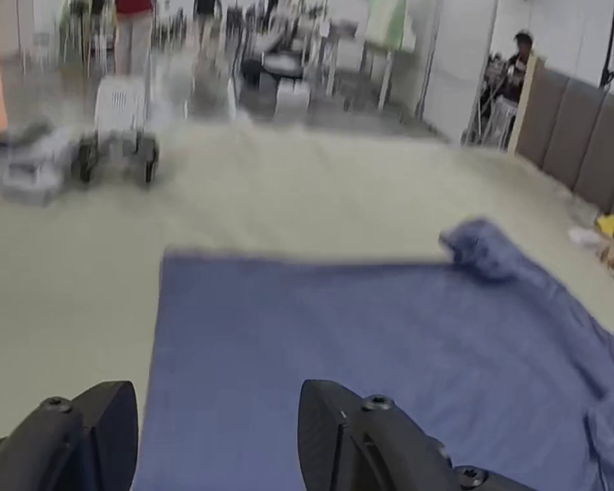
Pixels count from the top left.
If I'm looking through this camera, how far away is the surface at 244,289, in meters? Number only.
0.445
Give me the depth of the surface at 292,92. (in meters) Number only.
3.376
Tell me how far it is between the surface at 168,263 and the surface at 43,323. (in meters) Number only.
0.179
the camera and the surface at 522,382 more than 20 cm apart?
yes
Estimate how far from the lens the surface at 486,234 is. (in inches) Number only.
24.4
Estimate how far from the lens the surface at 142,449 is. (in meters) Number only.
0.253
